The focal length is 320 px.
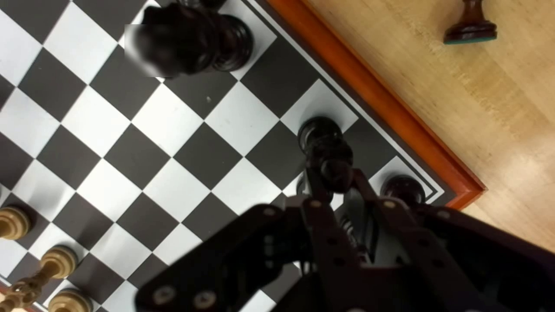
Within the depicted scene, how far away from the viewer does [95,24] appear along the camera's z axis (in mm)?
220

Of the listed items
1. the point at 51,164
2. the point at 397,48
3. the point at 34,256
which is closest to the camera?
the point at 397,48

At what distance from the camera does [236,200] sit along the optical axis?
251 millimetres

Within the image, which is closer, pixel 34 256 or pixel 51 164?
pixel 51 164

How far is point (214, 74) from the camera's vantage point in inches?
8.81

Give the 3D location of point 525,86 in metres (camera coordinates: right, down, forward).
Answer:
(0.181, -0.051, 0.232)

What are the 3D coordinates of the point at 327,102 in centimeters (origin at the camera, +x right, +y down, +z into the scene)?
(3.5, -3.8, 22.4)

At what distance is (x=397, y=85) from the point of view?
9.31 inches

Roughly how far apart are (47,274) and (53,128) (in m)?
0.119

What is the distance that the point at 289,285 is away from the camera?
27.2cm

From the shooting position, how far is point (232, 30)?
16.9 centimetres

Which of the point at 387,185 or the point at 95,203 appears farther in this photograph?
the point at 95,203

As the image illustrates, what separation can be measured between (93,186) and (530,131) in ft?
1.128

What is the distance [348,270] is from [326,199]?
0.052 meters

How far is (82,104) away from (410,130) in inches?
9.56

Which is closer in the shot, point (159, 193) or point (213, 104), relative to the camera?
point (213, 104)

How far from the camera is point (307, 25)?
0.213 meters

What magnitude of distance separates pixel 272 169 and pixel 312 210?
121mm

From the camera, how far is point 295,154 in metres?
0.237

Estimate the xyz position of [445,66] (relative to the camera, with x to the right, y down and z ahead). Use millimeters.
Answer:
(122, -65, 231)

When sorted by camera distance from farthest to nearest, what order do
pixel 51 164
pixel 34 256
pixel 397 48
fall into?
pixel 34 256, pixel 51 164, pixel 397 48

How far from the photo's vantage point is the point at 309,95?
0.734 feet

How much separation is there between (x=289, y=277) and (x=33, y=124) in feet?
0.777
